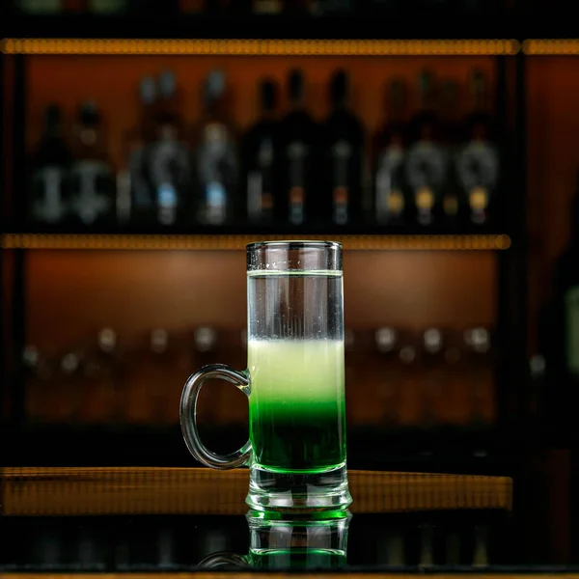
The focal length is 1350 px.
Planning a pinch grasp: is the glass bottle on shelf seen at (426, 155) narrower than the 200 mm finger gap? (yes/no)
yes

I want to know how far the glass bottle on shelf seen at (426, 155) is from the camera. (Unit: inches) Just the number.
104

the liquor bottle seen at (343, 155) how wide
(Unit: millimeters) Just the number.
71

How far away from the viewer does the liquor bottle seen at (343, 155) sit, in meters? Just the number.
2.62

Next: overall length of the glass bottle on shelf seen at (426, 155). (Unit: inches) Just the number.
12

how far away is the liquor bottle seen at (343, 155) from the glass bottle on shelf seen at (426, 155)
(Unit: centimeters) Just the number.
17

